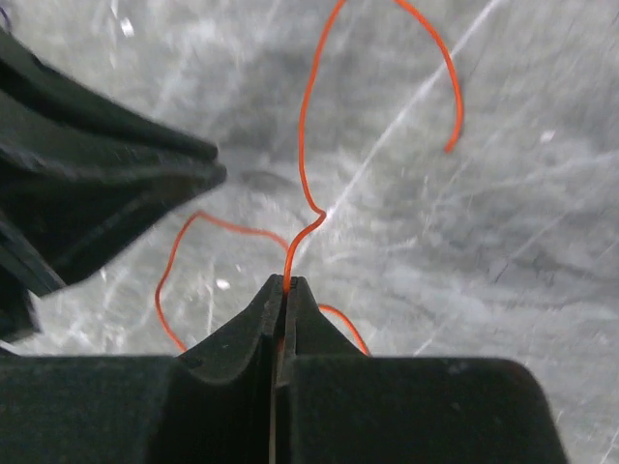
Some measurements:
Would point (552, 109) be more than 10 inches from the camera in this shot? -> No.
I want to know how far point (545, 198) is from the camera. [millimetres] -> 169 millimetres.
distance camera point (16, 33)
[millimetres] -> 235 millimetres.
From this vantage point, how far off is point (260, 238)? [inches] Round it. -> 9 inches.
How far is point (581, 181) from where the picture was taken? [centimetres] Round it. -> 16 centimetres.
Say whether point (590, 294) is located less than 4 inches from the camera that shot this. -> No.
